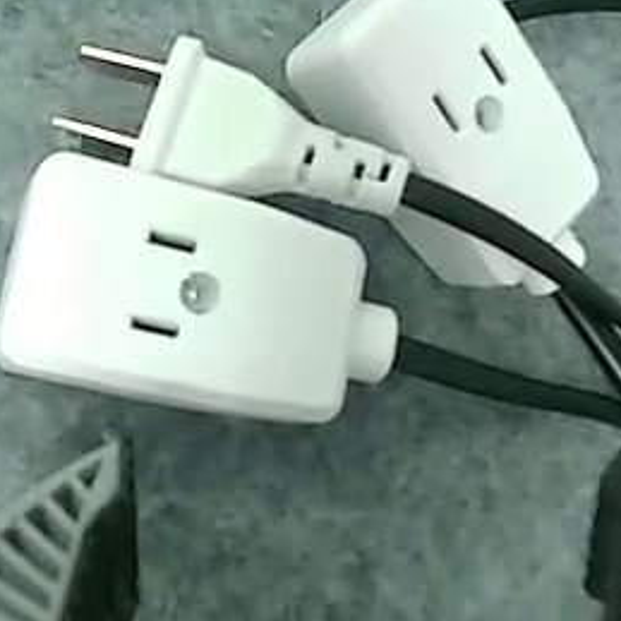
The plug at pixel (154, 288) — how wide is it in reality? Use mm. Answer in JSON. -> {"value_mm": 30}
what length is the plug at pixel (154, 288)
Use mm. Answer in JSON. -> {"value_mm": 57}
